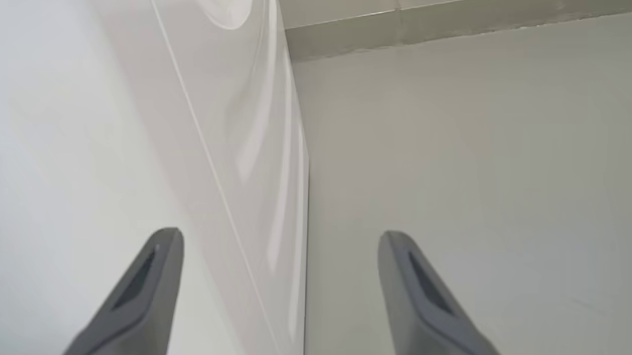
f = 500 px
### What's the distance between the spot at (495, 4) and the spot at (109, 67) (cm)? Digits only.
84.0

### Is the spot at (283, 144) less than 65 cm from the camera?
Yes

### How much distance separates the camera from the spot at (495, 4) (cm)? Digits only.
86.5

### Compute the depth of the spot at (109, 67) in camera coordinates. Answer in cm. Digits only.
15.5

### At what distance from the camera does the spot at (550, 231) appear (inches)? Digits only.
22.4

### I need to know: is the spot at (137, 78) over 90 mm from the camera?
Yes

